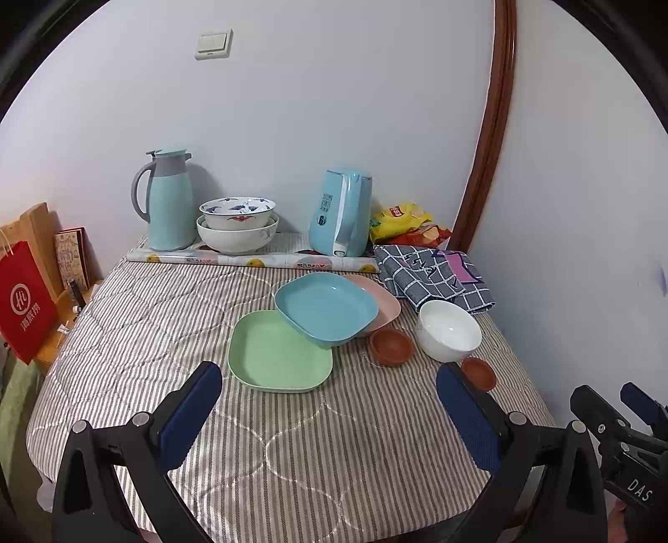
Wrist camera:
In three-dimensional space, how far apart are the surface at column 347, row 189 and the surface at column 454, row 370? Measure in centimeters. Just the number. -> 45.3
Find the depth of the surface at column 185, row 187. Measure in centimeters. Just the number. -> 48.7
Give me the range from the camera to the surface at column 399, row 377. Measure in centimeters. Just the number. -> 36.3
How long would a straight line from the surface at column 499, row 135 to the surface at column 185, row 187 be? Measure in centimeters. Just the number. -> 87.3
